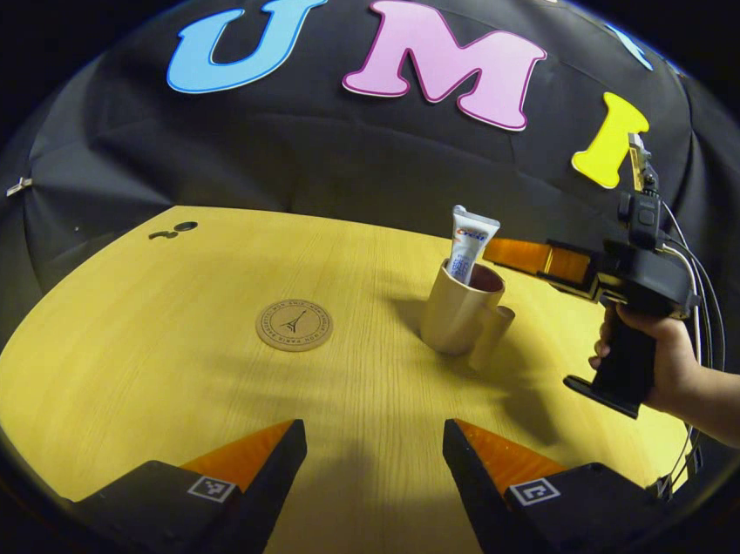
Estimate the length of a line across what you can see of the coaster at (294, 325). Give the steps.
Real span ≈ 9.1 cm
Edge pixels: (256, 325), (332, 325)
Apparent span = 332 - 256 = 76 px
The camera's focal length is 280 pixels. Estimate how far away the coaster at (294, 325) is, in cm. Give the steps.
Depth = focal length * real span / apparent span = 280 * 9.1 / 76 = 33.5 cm
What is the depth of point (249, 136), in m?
0.418
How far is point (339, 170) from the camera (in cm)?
49.7
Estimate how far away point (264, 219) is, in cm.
55.1
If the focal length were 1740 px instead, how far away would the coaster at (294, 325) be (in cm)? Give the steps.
Depth = focal length * real span / apparent span = 1740 * 9.1 / 76 = 208.3 cm
